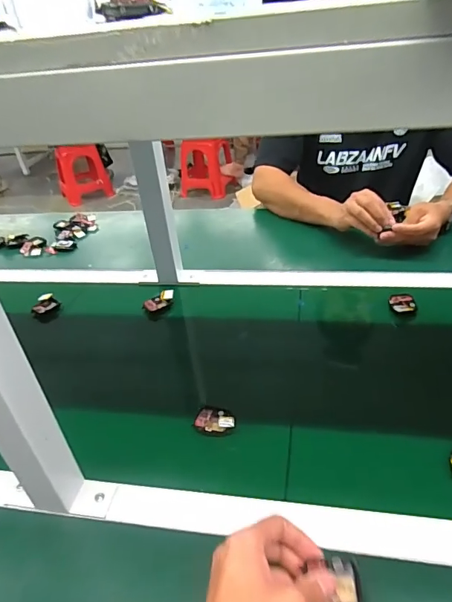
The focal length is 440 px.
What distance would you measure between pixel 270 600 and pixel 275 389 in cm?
81.6

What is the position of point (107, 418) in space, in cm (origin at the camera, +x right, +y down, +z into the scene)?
(-14.0, 13.8, 51.6)

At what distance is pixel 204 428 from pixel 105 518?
140mm

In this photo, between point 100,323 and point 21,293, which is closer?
point 21,293

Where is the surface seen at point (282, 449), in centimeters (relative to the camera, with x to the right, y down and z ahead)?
(6.5, 16.8, 49.6)

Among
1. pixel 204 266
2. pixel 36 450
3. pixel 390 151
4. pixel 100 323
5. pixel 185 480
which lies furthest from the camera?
pixel 390 151

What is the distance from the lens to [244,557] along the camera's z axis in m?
0.319

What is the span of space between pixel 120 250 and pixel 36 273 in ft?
0.868

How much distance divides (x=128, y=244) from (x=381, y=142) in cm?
62.7

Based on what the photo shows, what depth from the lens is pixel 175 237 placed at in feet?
2.504

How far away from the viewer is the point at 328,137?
1.026 m

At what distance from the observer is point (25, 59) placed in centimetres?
24.6

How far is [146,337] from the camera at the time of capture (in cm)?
87.2

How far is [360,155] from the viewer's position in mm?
1031

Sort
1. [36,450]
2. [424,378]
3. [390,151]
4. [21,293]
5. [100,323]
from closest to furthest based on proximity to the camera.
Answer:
[36,450] < [21,293] < [100,323] < [390,151] < [424,378]

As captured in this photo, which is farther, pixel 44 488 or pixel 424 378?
pixel 424 378

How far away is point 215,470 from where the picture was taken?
1.589 ft

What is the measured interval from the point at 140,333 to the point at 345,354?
2.299 ft

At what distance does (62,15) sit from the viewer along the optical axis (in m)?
0.322

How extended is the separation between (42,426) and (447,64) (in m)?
1.125

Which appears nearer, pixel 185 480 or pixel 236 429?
pixel 185 480

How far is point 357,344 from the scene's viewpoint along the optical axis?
50.72 inches

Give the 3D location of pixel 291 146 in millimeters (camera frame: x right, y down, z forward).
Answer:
(155, -366, 1032)
